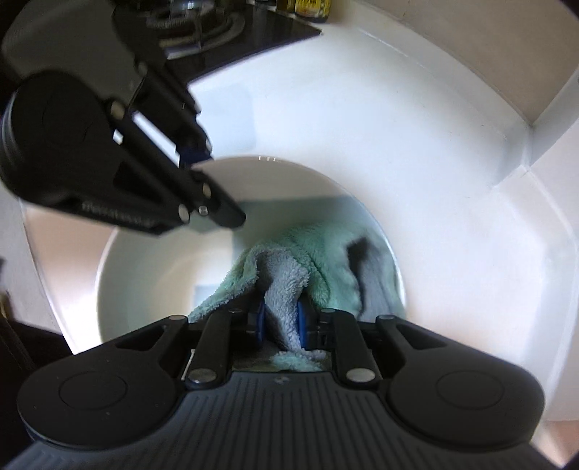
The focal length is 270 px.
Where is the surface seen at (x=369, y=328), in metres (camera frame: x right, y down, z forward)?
(0.028, 0.030, 0.086)

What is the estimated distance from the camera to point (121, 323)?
127mm

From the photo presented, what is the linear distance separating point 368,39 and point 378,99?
147 millimetres

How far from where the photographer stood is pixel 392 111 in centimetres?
19.9

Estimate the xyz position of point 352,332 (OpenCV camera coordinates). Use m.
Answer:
(0.020, 0.029, 0.079)

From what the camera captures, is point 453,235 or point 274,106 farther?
point 274,106

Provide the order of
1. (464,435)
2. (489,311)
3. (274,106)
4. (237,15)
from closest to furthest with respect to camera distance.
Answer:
(464,435) < (489,311) < (274,106) < (237,15)

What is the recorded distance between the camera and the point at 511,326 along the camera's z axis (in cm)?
13.7

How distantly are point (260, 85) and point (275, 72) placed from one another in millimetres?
28

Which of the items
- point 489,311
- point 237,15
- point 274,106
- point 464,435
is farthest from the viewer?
point 237,15

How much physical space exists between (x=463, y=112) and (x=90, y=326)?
1.219 ft

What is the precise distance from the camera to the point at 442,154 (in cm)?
18.6

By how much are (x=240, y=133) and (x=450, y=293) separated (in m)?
0.176

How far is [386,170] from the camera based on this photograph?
0.171 m

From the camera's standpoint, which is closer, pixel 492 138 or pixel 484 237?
pixel 484 237

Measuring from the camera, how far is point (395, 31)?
0.288 meters

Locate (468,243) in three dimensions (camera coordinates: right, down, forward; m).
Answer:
(0.125, 0.002, 0.157)

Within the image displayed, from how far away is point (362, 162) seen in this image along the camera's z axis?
17.3 cm

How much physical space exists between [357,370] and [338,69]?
0.259m

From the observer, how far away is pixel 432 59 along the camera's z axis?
261 mm

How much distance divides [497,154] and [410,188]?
5.57 inches

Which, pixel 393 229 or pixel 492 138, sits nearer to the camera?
pixel 393 229

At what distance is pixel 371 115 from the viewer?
19.4 centimetres
